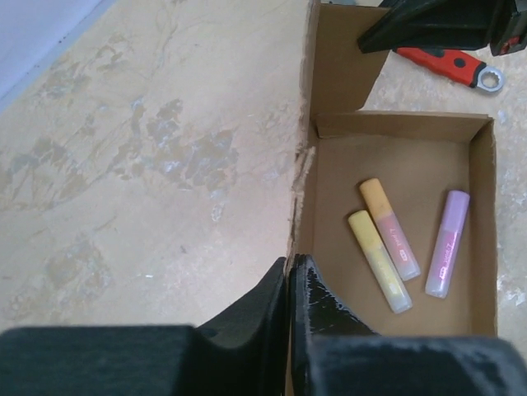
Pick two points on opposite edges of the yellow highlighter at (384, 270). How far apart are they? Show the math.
Actual span ≈ 11.6 cm
Edges: (355, 212), (404, 310)
Span in pixels = √((404 - 355)² + (310 - 212)²) = 110 px
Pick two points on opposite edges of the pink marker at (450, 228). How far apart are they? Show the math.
Actual span ≈ 11.7 cm
Edges: (434, 296), (460, 191)
Span in pixels = √((460 - 434)² + (296 - 191)²) = 108 px
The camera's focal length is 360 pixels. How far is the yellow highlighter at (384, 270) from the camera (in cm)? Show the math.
Distance = focal length · actual span / span in pixels = 360 · 11.6 / 110 = 38.0 cm
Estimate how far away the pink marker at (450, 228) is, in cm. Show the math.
Distance = focal length · actual span / span in pixels = 360 · 11.7 / 108 = 39.0 cm
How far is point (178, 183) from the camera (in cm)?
44.5
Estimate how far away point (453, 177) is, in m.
0.41
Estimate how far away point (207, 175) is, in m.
0.44
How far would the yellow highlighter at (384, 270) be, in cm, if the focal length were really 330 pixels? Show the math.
Distance = focal length · actual span / span in pixels = 330 · 11.6 / 110 = 34.8 cm
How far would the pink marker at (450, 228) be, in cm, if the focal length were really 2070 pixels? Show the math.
Distance = focal length · actual span / span in pixels = 2070 · 11.7 / 108 = 224.2 cm
